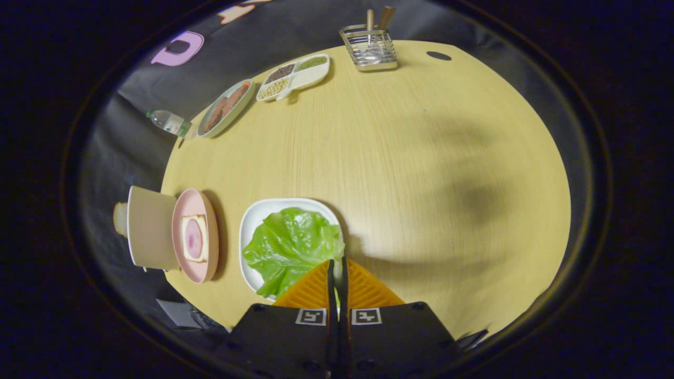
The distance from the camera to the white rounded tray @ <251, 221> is 20.6 centimeters.
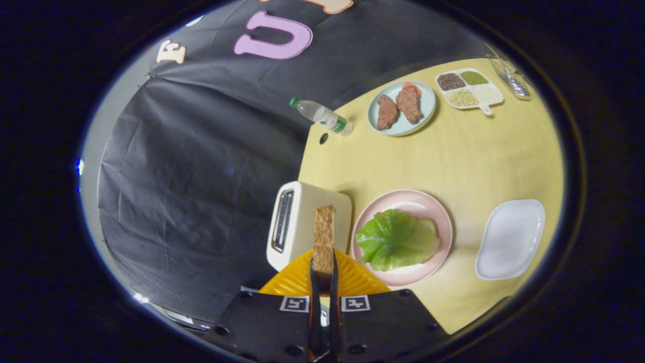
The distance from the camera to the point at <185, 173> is 60.5 centimeters.
